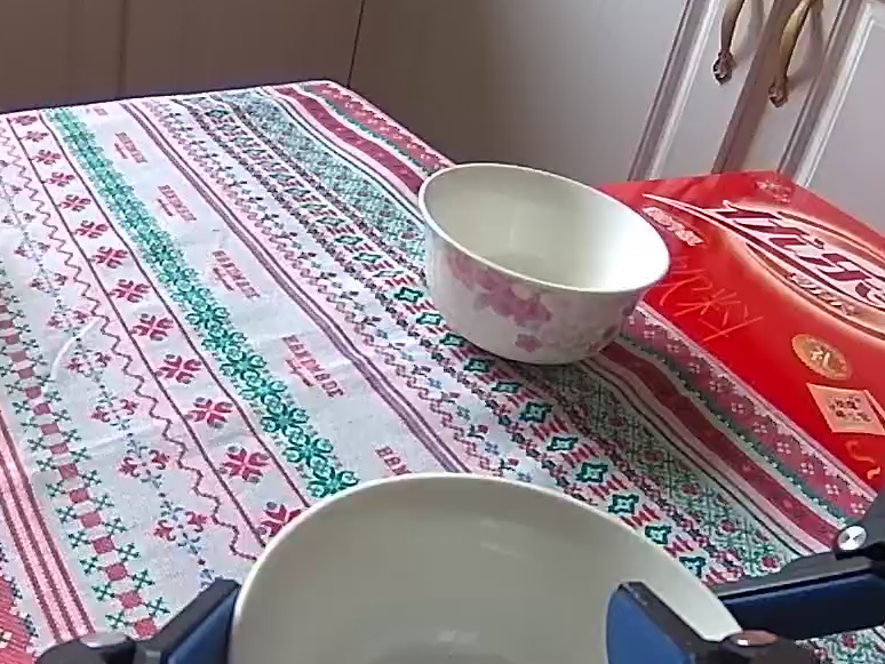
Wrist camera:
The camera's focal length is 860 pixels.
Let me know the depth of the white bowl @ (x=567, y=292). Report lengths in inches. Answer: 12.2
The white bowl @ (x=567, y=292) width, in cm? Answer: 8.5
